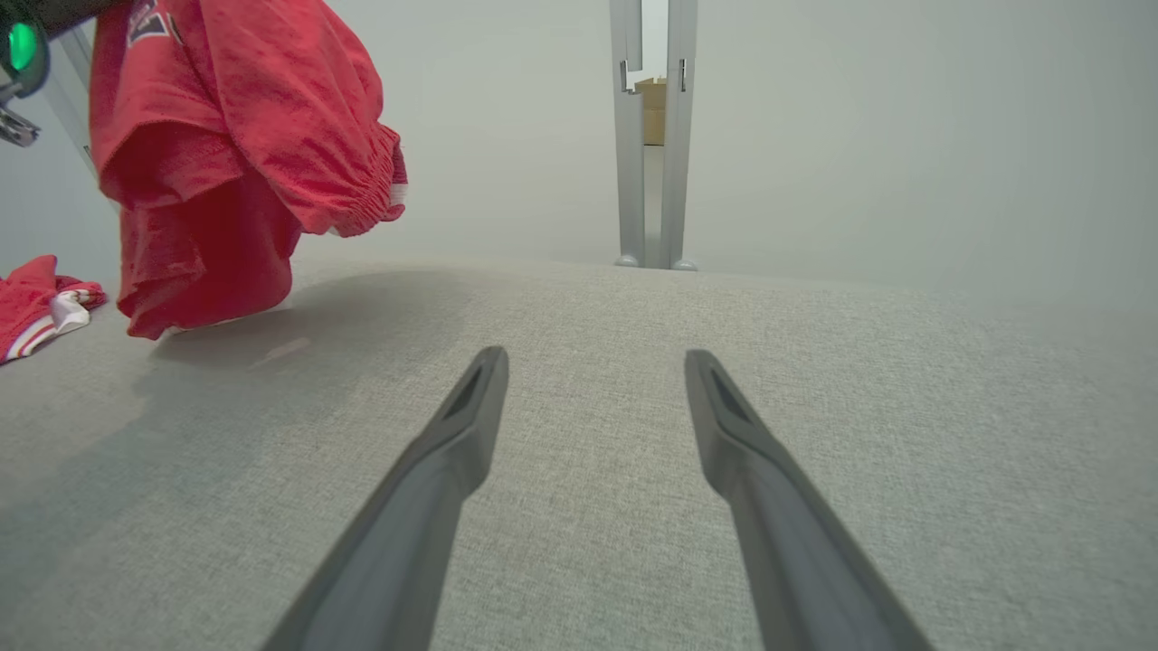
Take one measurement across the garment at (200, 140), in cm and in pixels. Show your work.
Physical size ≈ 13.1 cm
Opposite edges: (97, 171), (381, 87)
Size in pixels = √((381 − 97)² + (171 − 87)²) = 296 px
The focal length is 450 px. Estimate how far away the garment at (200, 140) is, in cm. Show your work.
Distance = focal length × physical size ÷ size in pixels = 450 × 13.1 ÷ 296 = 19.9 cm
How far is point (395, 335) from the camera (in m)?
0.297
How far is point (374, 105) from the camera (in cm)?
24.1
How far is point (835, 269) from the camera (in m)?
0.604
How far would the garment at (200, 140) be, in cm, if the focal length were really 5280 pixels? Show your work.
Distance = focal length × physical size ÷ size in pixels = 5280 × 13.1 ÷ 296 = 233.7 cm
